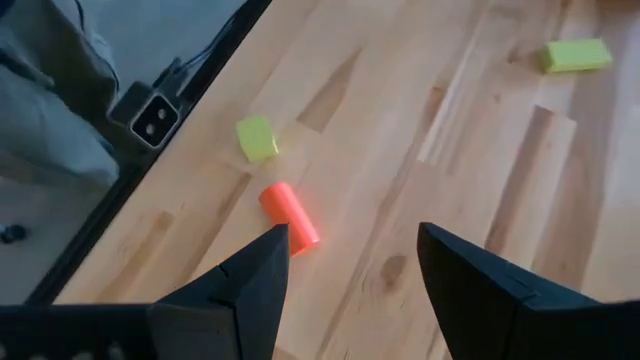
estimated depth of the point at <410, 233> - 29.8 cm
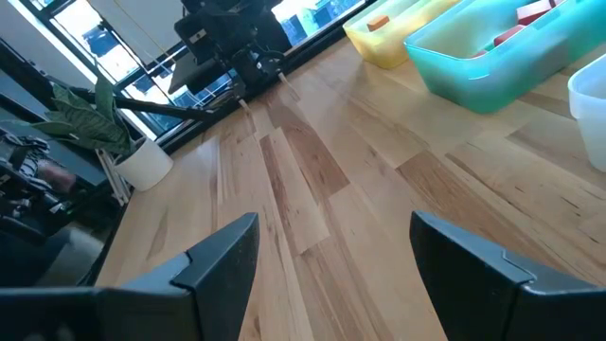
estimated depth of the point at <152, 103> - 67.2 cm
